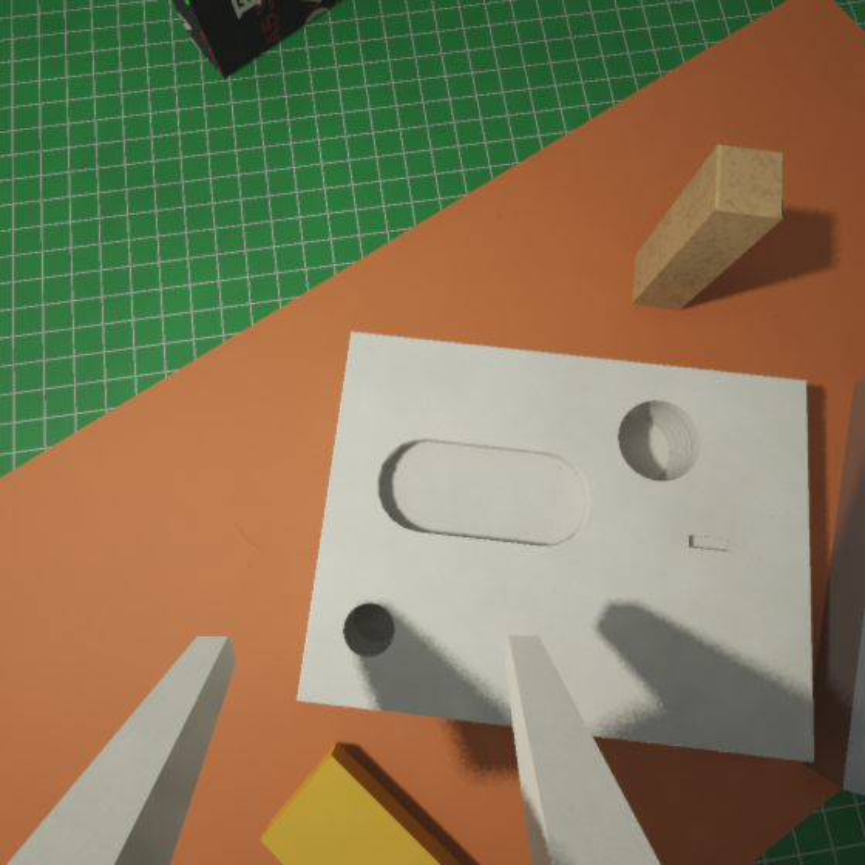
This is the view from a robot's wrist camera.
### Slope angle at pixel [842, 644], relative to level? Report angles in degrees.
roughly 90°

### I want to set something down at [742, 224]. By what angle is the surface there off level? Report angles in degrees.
roughly 90°

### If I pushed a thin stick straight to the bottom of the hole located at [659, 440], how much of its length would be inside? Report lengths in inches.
roughly 1 in

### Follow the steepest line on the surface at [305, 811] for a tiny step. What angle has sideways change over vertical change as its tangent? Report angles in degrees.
roughly 90°

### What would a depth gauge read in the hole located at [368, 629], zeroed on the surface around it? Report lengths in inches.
roughly 1 in

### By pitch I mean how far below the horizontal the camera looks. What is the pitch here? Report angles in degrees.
roughly 79°

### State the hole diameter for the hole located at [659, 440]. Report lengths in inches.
roughly 1 in

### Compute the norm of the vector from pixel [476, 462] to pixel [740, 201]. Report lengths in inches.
roughly 5 in

